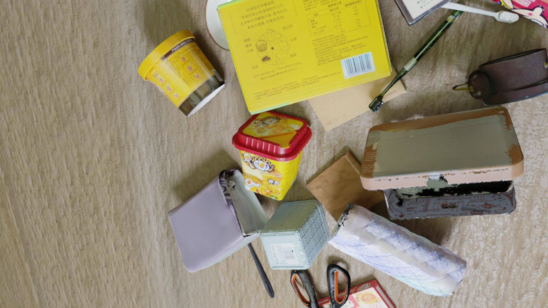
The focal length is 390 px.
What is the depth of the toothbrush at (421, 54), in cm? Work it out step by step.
Edge pixels: (458, 10), (371, 110)
Physical size across the line of sight: about 19.1 cm
Size in the image = sqrt((458 - 371)^2 + (110 - 10)^2) = 133 px
Distance from the camera = focal length * physical size / size in the image = 390 * 19.1 / 133 = 56.0 cm
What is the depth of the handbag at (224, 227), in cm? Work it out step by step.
Edge pixels: (177, 244), (256, 195)
Physical size across the line of sight: about 18.9 cm
Size in the image = sqrt((256 - 177)^2 + (244 - 195)^2) = 93 px
Distance from the camera = focal length * physical size / size in the image = 390 * 18.9 / 93 = 79.3 cm
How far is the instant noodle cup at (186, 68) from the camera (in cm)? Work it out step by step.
Edge pixels: (156, 46), (210, 100)
Physical size across the line of sight: about 13.6 cm
Size in the image = sqrt((210 - 156)^2 + (100 - 46)^2) = 76 px
Distance from the camera = focal length * physical size / size in the image = 390 * 13.6 / 76 = 69.8 cm
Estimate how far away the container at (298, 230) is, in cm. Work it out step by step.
Edge pixels: (294, 201), (294, 269)
Physical size across the line of sight: about 12.6 cm
Size in the image = 269 - 201 = 68 px
Distance from the camera = focal length * physical size / size in the image = 390 * 12.6 / 68 = 72.3 cm
